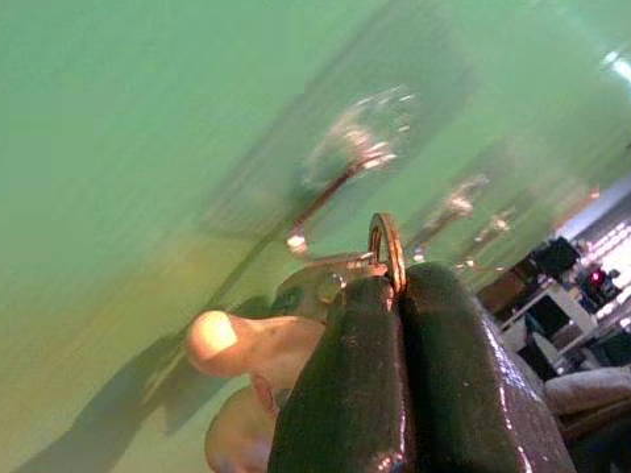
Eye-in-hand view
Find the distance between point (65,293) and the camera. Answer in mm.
95mm

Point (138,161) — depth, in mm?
82mm

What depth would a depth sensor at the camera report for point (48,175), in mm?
76mm

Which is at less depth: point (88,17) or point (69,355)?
Point (88,17)

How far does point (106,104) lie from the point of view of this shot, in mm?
73mm

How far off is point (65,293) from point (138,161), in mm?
29mm

